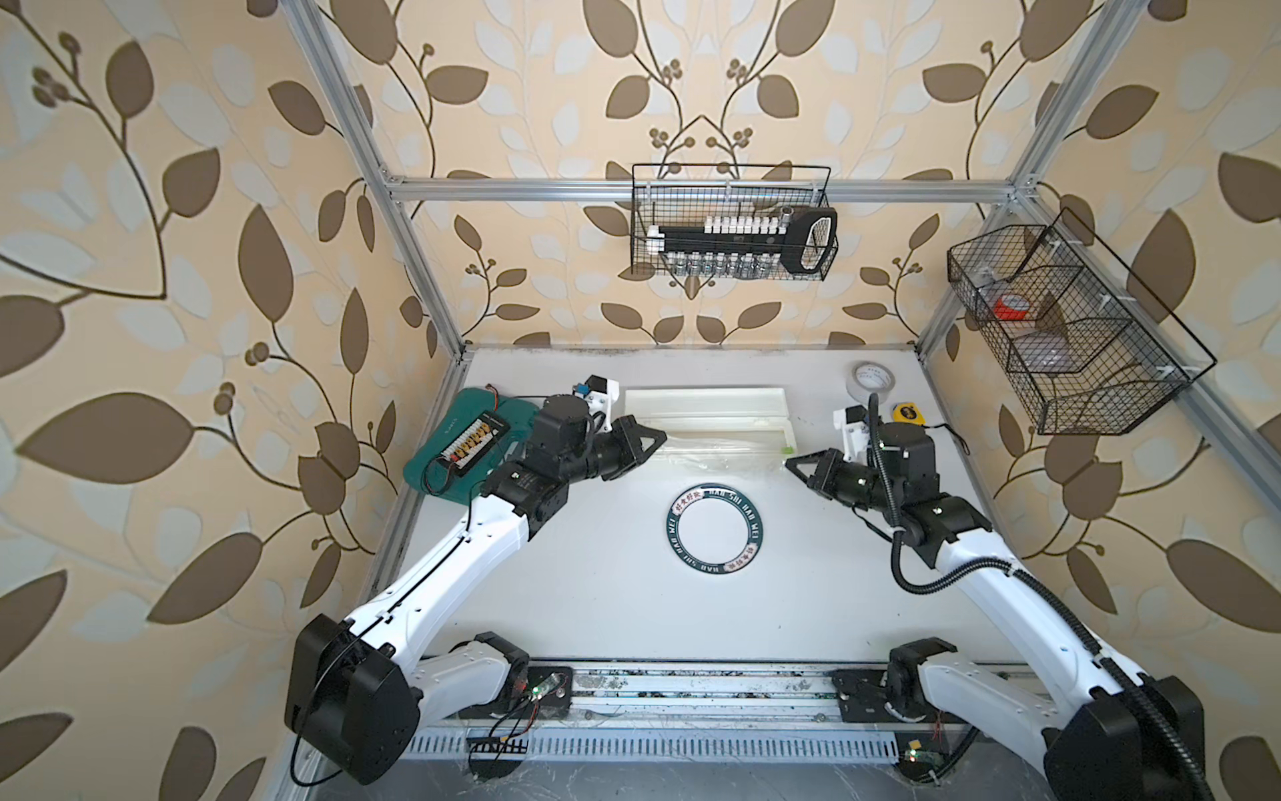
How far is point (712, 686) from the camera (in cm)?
76.4
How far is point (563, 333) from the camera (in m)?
1.240
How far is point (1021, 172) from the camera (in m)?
0.899
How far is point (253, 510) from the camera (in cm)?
65.9
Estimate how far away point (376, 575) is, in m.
0.927
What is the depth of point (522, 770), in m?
0.698
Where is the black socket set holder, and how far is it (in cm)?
(800, 241), 85.8 cm
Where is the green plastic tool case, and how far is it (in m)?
(425, 472), 0.937 m
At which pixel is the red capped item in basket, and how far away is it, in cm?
(1007, 306), 82.1 cm
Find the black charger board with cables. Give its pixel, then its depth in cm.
(464, 451), 96.2 cm
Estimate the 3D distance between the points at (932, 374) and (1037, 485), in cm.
39.4
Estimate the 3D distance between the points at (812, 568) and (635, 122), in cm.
84.2
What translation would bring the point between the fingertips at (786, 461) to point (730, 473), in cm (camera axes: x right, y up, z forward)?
-8.8, -2.3, 2.1
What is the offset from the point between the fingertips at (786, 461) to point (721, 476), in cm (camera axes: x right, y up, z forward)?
-10.4, -2.6, 1.5
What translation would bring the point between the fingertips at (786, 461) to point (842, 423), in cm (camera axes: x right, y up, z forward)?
7.0, 6.5, -5.4
